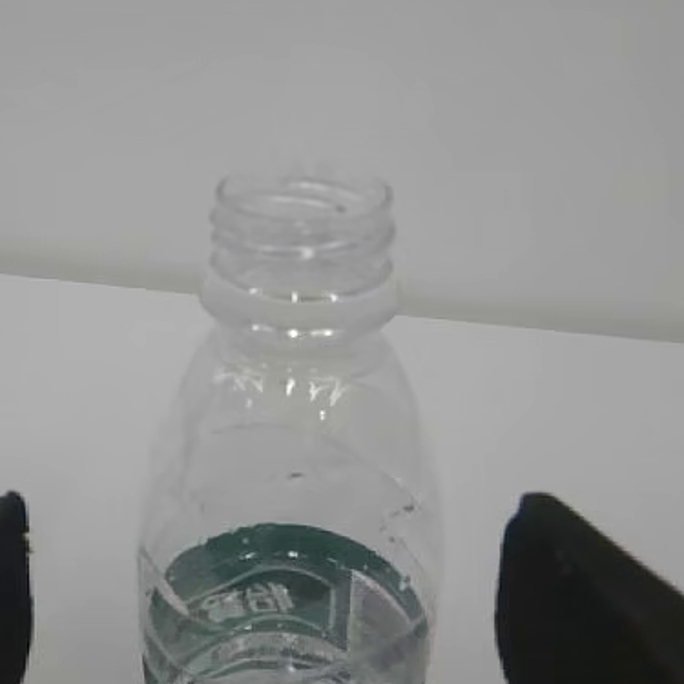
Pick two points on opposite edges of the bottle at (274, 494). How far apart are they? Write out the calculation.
Real size ~ 11.0 cm
Opposite edges: (146, 494), (436, 494)
Size in pixels = 436 - 146 = 290 px
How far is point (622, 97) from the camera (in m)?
0.401
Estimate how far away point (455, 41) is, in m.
0.399
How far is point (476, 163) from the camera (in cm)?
42.9
